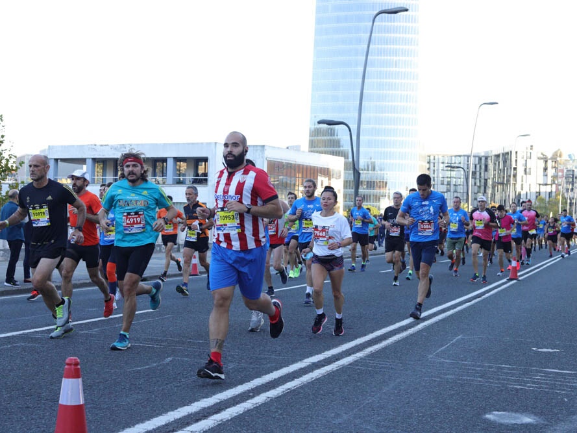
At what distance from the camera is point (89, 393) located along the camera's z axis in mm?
5478

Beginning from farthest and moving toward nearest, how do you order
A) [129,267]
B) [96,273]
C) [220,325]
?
[96,273] > [129,267] > [220,325]

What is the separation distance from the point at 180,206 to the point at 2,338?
218 feet

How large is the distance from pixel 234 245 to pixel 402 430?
216cm

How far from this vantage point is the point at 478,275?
1809 centimetres

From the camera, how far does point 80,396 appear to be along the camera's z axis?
12.0 feet

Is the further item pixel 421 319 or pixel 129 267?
pixel 421 319

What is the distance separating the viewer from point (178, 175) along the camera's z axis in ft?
255

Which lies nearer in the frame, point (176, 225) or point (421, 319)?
point (421, 319)

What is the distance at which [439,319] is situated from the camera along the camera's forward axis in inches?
411

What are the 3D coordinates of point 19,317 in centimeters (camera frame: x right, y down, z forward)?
(-342, 128, 981)

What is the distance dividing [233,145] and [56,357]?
2526mm

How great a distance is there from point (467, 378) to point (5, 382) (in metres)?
3.67

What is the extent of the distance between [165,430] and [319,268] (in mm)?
4569

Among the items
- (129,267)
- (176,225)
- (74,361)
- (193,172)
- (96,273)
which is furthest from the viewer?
(193,172)

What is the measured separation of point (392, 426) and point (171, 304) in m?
7.30

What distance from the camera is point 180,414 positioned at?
4890mm

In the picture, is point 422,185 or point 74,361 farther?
point 422,185

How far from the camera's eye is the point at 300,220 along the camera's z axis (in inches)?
570

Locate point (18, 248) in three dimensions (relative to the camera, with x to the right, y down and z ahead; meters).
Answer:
(-5.15, 0.61, 14.77)

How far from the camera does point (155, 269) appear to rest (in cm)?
2041

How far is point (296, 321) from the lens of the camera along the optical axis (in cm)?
984

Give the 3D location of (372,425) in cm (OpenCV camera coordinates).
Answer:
(52, 130, 482)
